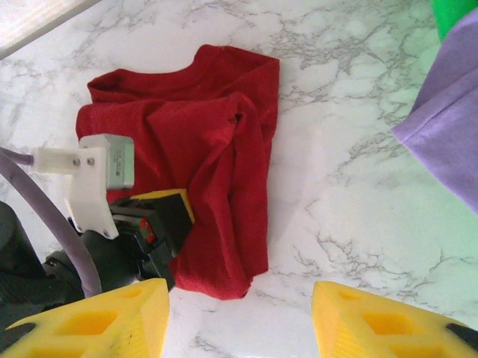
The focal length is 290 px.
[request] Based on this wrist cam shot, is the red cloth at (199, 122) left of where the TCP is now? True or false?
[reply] true
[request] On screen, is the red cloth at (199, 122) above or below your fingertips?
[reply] above
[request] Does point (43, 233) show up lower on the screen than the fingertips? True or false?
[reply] false
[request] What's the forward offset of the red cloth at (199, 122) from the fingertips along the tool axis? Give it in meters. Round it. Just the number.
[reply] 0.21
